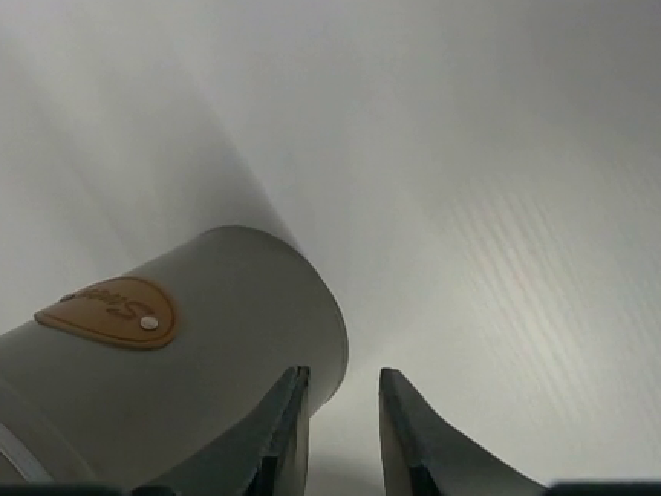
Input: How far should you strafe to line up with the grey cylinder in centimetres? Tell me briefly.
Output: About 8.0 cm to the left, I think.
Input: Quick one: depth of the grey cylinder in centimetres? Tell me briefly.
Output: 16.5 cm from the camera.
